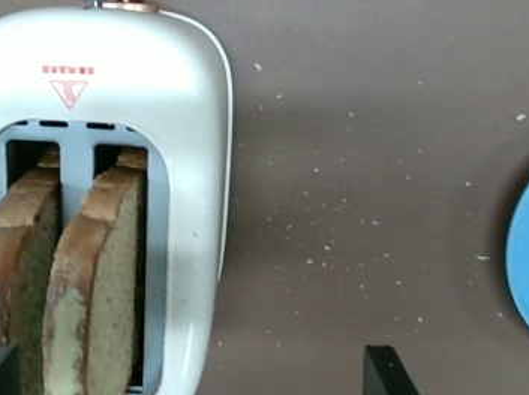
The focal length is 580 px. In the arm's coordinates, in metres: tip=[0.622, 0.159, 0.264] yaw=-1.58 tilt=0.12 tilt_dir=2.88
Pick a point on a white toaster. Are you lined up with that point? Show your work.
White toaster: at (194, 237)
Where the gripper would land: (217, 217)
Error right in the image ≈ -0.011 m
Error up in the image ≈ -0.007 m
Image right, in the arm's axes = (cos(yaw), sin(yaw)) = (cos(-1.58), sin(-1.58)) = (-0.009, -1.000)
Image up, in the arm's axes = (-sin(yaw), cos(yaw)) = (1.000, -0.009)
Move = error right × image right + error up × image up = -0.011 × (-0.009, -1.000) + (-0.007) × (1.000, -0.009) = (-0.007, 0.011) m
Goal = tip + move = (0.622, 0.159) + (-0.007, 0.011) = (0.615, 0.170) m
Distance to move = √((-0.007)² + 0.011²) = 0.013 m
Lined up (within 0.02 m)? 0.013 < 0.02, so yes
